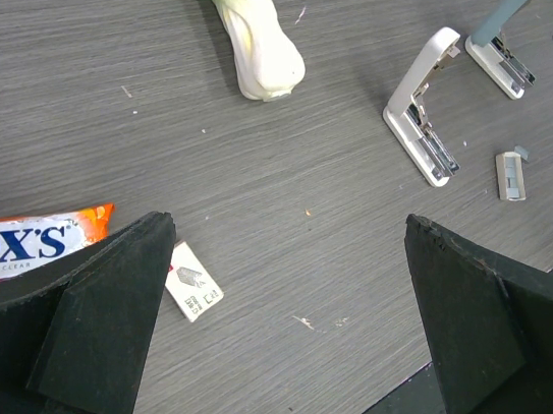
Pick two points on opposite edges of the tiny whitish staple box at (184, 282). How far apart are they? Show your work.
Physical size ≈ 3.0 cm
Edge pixels: (171, 293), (204, 268)
Size in the image = √((204 − 171)² + (293 − 268)²) = 41 px
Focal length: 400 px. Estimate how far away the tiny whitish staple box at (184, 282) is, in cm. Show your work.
Distance = focal length × physical size ÷ size in the image = 400 × 3.0 ÷ 41 = 29.3 cm
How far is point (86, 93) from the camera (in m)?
0.306
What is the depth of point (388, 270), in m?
0.398
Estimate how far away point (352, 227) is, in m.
0.388
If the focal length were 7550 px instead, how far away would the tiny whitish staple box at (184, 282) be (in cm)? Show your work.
Distance = focal length × physical size ÷ size in the image = 7550 × 3.0 ÷ 41 = 552.4 cm
